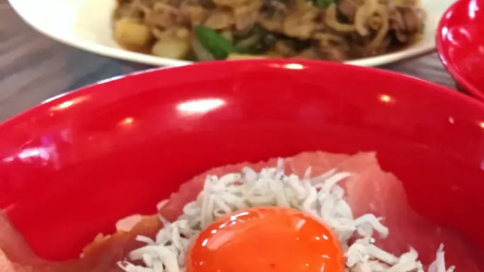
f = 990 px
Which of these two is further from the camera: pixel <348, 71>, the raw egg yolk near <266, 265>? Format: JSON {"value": "pixel <348, 71>"}
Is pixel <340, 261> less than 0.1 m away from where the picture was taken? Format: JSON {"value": false}
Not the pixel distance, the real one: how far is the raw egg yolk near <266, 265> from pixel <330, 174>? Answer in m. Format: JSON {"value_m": 0.047}
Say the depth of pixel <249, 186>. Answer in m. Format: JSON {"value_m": 0.276}
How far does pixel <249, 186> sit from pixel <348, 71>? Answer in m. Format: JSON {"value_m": 0.046}
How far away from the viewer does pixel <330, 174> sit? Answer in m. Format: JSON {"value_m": 0.284}
